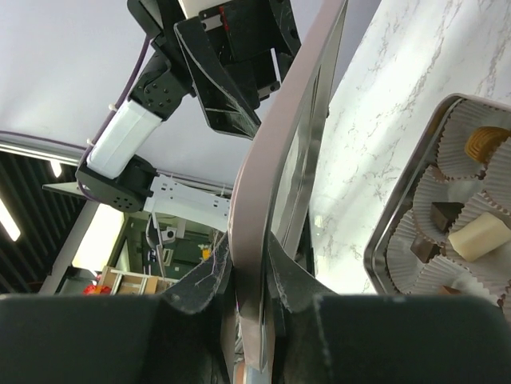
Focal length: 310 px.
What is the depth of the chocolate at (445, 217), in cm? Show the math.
Actual span ≈ 2.6 cm
Opposite edges: (445, 232), (447, 202)
Span in the image = √((447 - 445)² + (232 - 202)²) = 30 px
Depth = focal length × actual span / span in the image = 310 × 2.6 / 30 = 26.9 cm
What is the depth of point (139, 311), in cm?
3.4
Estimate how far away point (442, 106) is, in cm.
25.6
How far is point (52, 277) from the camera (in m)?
3.731
